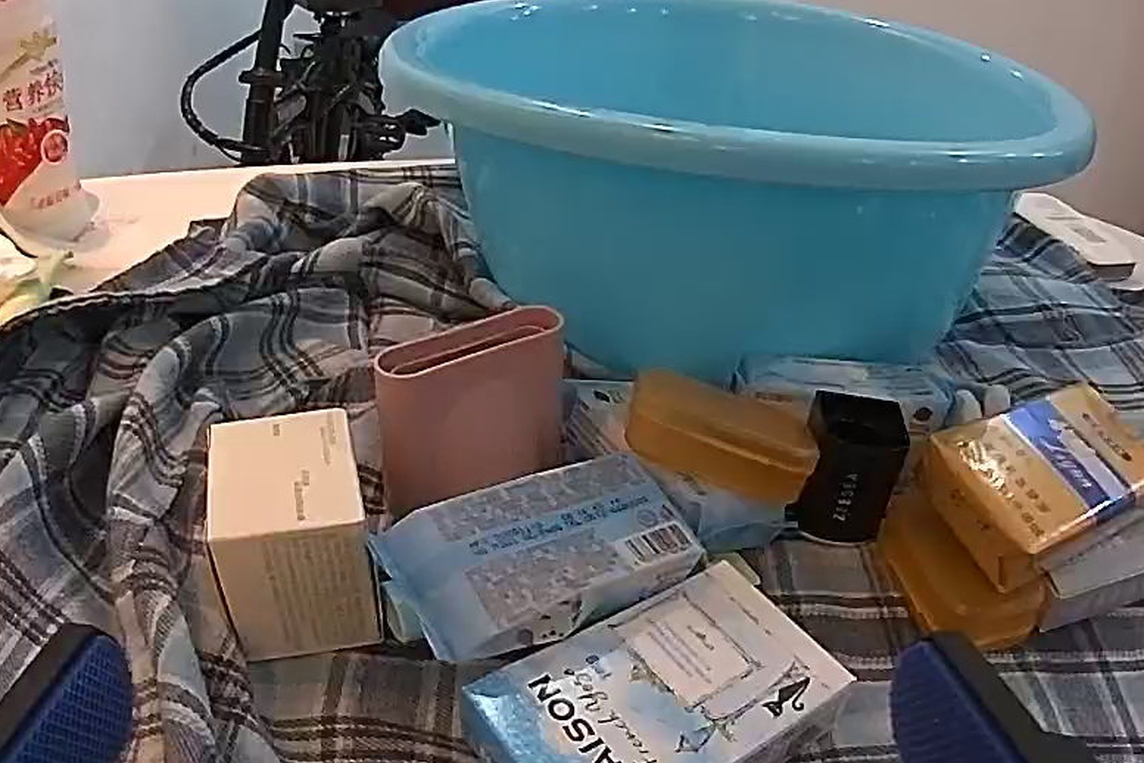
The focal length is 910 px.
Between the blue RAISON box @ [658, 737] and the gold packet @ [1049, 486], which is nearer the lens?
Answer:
The blue RAISON box.
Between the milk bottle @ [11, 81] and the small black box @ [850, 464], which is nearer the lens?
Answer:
The small black box.
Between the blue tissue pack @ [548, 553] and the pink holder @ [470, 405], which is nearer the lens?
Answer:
The blue tissue pack.
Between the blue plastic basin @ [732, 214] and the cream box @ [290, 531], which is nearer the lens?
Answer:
The cream box.
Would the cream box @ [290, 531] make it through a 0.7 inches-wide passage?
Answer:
No.
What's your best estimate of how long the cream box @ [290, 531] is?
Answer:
Approximately 0.069 metres.
